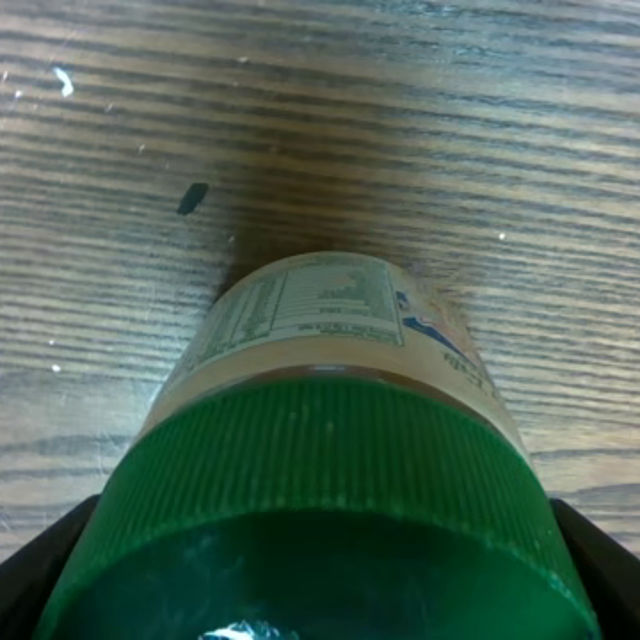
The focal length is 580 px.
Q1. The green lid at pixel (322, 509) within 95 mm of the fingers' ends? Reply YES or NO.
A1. YES

